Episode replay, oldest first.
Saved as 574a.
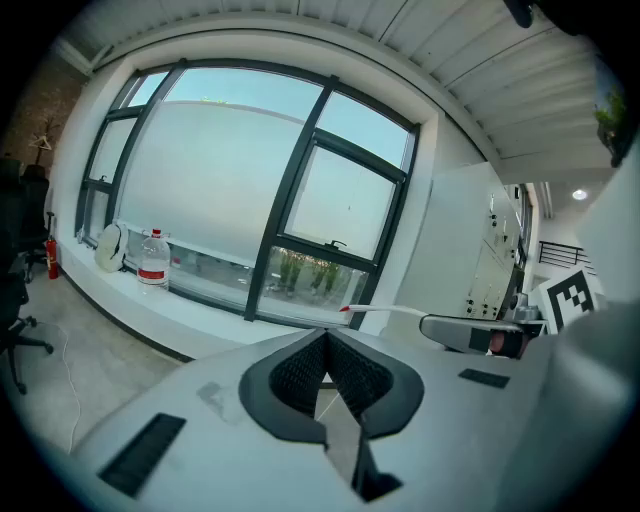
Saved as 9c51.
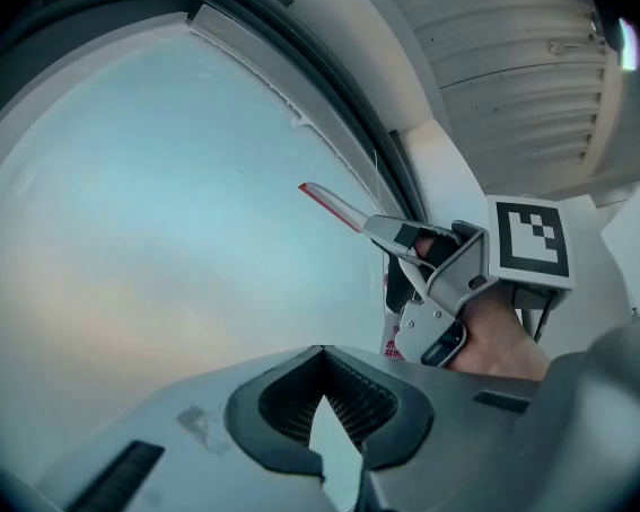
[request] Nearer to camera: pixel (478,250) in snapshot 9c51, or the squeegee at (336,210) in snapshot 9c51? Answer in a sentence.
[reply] Pixel (478,250) in snapshot 9c51 is the nearer one.
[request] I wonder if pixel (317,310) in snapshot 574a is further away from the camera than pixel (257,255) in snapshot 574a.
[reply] Yes.
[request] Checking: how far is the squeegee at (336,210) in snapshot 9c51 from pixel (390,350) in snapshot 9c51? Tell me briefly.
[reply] Straight line: 6.8 inches.
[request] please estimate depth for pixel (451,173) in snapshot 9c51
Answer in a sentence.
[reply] That's 23.6 inches.
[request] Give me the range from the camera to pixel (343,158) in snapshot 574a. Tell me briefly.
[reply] Maybe 44.1 inches.
